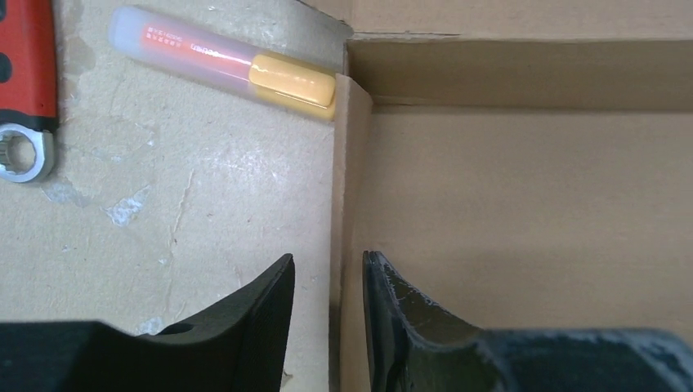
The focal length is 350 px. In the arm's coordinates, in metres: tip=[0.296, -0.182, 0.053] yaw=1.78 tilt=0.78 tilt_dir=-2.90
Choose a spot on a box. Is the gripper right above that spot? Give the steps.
Box: at (513, 185)
Where the gripper would land: (333, 256)
Gap right in the image ≈ 0.091 m
Gap up in the image ≈ 0.030 m
Image right, in the arm's axes = (cos(yaw), sin(yaw)) = (cos(1.78), sin(1.78)) = (-0.208, 0.978)
Image up, in the arm's axes = (-sin(yaw), cos(yaw)) = (-0.978, -0.208)
Move = gap right × image right + gap up × image up = 0.091 × (-0.208, 0.978) + 0.030 × (-0.978, -0.208) = (-0.048, 0.083) m
Target = tip + move = (0.296, -0.182) + (-0.048, 0.083) = (0.248, -0.099) m
Length of the move = √((-0.048)² + 0.083²) = 0.096 m
Lined up (within 0.02 m)? 0.096 ≥ 0.02, so no
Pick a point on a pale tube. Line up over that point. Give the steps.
Pale tube: at (251, 71)
Where the gripper would land: (333, 256)
Gap right in the image ≈ -0.041 m
Gap up in the image ≈ 0.083 m
Image right, in the arm's axes = (cos(yaw), sin(yaw)) = (cos(1.78), sin(1.78)) = (-0.208, 0.978)
Image up, in the arm's axes = (-sin(yaw), cos(yaw)) = (-0.978, -0.208)
Move = gap right × image right + gap up × image up = -0.041 × (-0.208, 0.978) + 0.083 × (-0.978, -0.208) = (-0.073, -0.057) m
Target = tip + move = (0.296, -0.182) + (-0.073, -0.057) = (0.223, -0.239) m
Length of the move = √((-0.073)² + (-0.057)²) = 0.093 m
Lined up before the move (within 0.02 m)? 0.093 ≥ 0.02, so no
